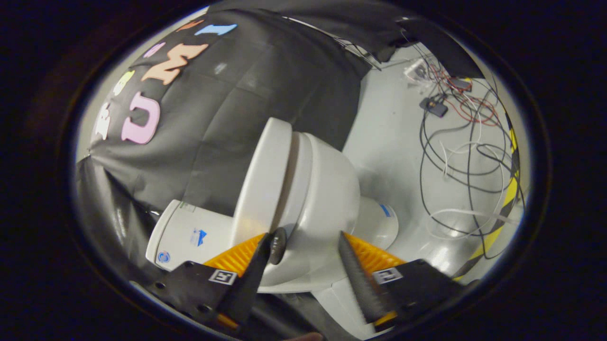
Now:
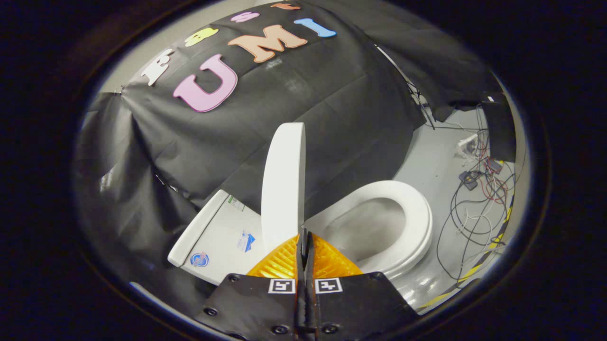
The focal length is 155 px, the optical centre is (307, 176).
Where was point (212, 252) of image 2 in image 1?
[171, 250]
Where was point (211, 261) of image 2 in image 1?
[171, 257]
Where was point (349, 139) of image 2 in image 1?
[275, 112]
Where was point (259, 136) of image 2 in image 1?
[194, 141]
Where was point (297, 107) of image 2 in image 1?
[214, 103]
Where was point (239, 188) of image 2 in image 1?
[197, 193]
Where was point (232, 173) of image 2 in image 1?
[187, 183]
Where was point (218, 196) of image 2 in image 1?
[172, 205]
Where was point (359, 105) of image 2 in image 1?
[273, 76]
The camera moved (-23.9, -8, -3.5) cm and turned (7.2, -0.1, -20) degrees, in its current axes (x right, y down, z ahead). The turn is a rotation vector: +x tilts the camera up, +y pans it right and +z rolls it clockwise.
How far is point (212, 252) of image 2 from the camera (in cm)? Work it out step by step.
Match in image 1: (171, 250)
Lens distortion: too large to triangulate
Estimated depth ≈ 27.1 cm
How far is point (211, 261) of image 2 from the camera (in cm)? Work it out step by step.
Match in image 1: (171, 257)
Lens distortion: too large to triangulate
Estimated depth ≈ 24.9 cm
